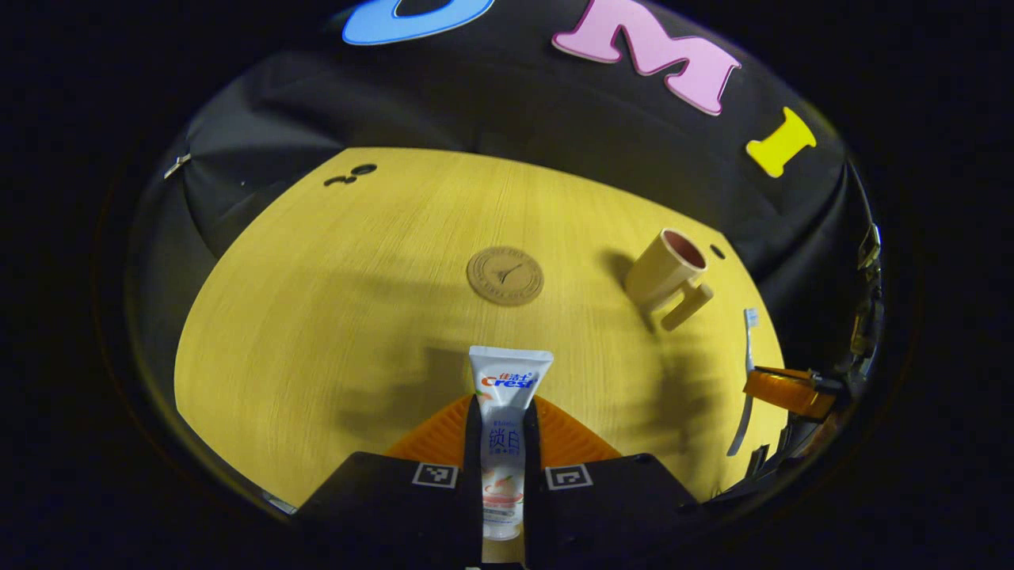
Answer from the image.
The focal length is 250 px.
After turning the image 90 degrees clockwise, is the cup below or above the toothpaste tube?
Below

Which side of the toothpaste tube, right or left from the camera's view, is nearer to the cup for a hand to reach in?
Right

If the photo is cropped starting at the lower edge, would the toothpaste tube be removed before the cup?
Yes

If a sensor reports each object's distance from the lens in meters, which reading would be higher, the cup or the toothpaste tube?
The cup

